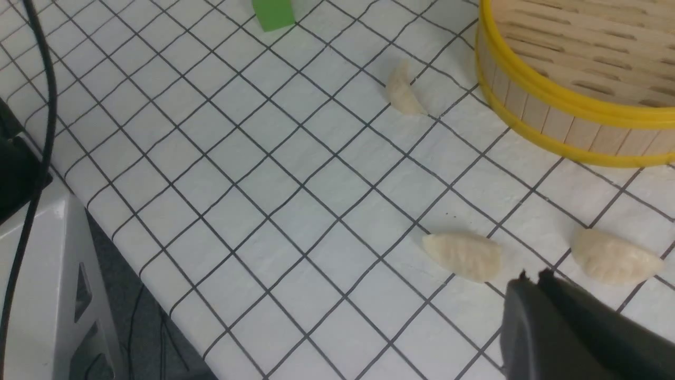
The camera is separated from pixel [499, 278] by 34.3 cm.
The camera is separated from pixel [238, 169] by 42.4 cm.
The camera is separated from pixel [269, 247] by 38.5 cm.
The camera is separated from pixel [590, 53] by 37.6 cm.
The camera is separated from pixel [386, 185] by 39.0 cm.
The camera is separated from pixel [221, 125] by 45.0 cm.
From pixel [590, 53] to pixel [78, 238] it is 49.7 cm.
